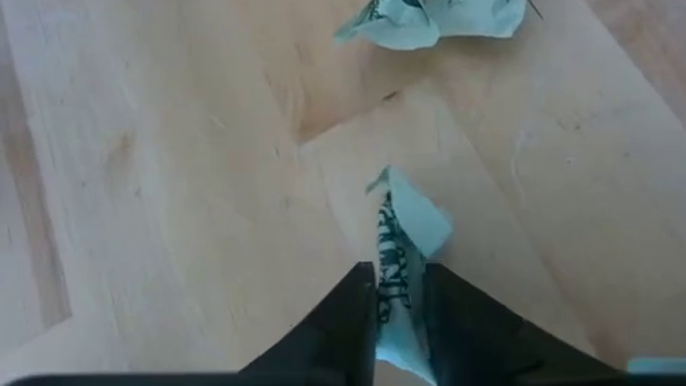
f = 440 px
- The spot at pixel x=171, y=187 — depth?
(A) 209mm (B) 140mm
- (B)
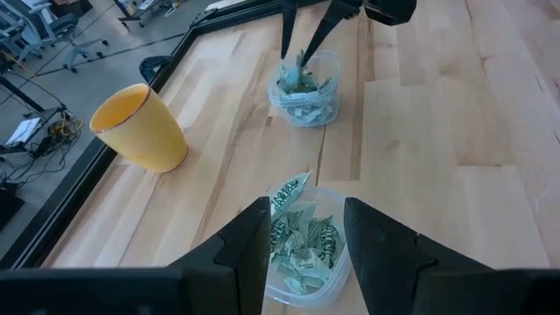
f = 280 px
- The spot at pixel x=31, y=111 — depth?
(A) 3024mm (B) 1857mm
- (A)
